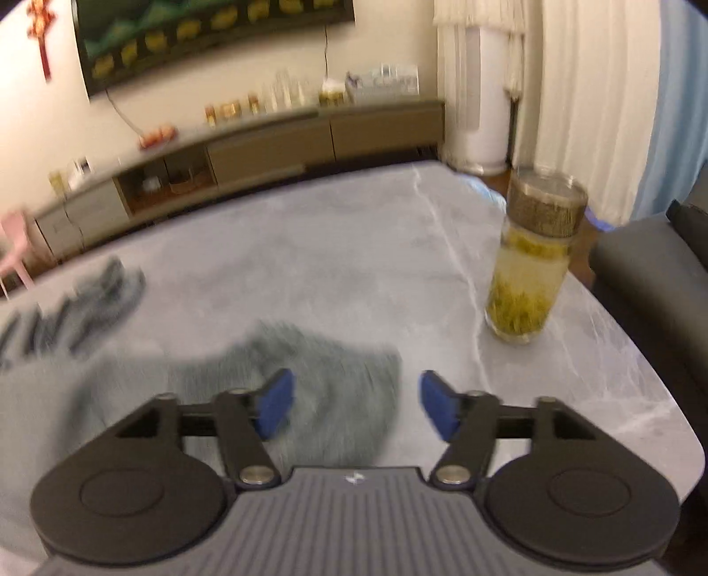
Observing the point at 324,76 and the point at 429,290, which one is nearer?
the point at 429,290

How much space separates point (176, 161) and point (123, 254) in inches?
53.51

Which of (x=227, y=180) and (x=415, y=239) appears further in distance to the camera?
(x=227, y=180)

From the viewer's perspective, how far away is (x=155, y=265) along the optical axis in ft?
1.474

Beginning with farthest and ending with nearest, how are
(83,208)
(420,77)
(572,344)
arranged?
(420,77) > (83,208) > (572,344)

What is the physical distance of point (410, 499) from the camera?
0.053 meters

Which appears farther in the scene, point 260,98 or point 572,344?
point 260,98

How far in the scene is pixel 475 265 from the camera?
36.3 cm

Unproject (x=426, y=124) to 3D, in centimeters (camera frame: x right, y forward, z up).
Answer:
(39.6, 152.1, 93.3)

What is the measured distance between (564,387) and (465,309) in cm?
12.5

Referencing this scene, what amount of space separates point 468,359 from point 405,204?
28.2 centimetres

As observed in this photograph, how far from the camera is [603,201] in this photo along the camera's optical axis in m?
1.216

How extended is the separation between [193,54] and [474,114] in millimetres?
1509

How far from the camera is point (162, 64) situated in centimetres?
115.6

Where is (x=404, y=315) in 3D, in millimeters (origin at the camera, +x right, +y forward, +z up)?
(52, 321, -10)

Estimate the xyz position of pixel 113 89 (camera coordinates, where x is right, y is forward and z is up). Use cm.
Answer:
(-129.0, 117.4, 116.8)

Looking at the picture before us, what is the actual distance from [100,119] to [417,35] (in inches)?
74.88

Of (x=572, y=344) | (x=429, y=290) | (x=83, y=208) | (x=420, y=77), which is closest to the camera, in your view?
(x=572, y=344)

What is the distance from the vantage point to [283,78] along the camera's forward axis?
54.55 inches

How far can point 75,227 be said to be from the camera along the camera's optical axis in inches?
50.69

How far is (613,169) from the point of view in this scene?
3.502 feet

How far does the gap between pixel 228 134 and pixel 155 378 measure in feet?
4.524

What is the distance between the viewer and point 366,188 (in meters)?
0.541
